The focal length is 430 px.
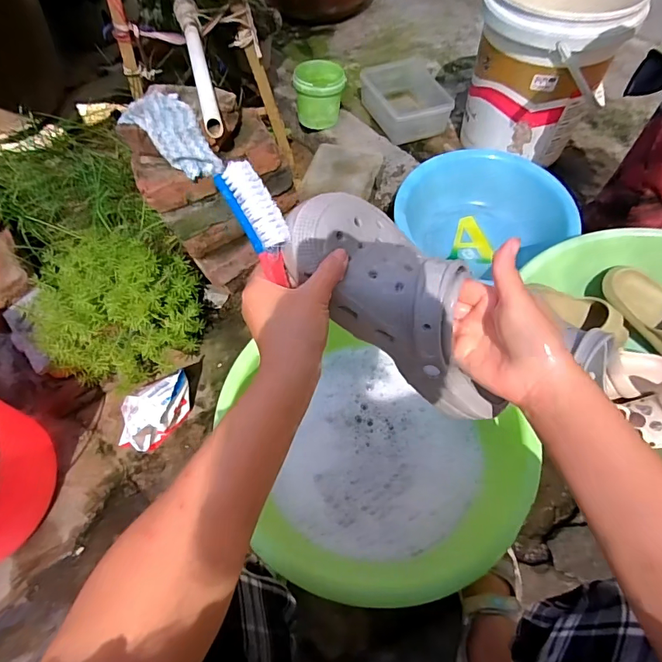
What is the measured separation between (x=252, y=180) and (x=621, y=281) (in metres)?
0.786

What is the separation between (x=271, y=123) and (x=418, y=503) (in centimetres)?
88.2

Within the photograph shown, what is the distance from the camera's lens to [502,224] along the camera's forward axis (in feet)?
3.417

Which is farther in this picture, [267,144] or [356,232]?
[267,144]

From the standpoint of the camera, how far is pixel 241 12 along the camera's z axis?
32.84 inches

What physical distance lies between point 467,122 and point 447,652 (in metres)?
1.170

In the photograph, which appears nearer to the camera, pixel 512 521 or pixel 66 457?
pixel 512 521

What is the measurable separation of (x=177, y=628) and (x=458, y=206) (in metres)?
1.021

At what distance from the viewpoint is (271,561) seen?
1.802ft

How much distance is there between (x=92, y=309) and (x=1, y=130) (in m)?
0.734

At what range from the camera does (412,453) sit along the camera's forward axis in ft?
2.402

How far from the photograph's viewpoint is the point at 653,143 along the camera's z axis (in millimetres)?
736

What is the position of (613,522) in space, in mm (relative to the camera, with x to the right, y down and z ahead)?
(173, 118, 271)

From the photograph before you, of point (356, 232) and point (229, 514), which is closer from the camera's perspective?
point (229, 514)

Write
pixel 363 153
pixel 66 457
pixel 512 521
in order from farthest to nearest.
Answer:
pixel 363 153
pixel 66 457
pixel 512 521

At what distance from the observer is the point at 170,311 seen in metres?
0.759

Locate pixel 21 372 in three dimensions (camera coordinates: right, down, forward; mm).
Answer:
(-623, 83, 856)

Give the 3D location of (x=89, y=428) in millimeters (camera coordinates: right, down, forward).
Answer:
(-478, 193, 844)

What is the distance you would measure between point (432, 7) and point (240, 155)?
134.4 cm

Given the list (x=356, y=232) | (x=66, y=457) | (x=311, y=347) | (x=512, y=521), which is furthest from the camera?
(x=66, y=457)

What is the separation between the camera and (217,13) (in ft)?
2.661

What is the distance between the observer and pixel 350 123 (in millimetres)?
1185

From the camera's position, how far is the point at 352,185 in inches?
42.18
